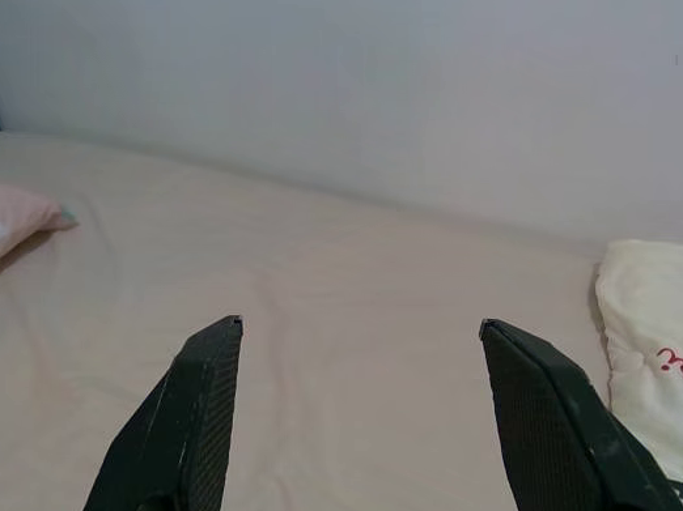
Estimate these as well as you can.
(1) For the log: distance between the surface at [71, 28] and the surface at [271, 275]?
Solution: 0.583m.
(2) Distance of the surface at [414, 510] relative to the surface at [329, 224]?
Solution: 0.454m.
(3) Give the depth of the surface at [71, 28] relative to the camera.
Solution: 0.895m.
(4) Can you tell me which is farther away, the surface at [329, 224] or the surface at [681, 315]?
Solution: The surface at [329, 224].
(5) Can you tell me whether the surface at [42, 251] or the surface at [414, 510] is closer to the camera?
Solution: The surface at [414, 510].
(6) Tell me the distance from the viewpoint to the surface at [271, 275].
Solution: 0.712m.
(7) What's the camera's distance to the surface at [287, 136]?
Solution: 0.865m.
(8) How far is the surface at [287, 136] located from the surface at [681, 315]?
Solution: 0.587m.
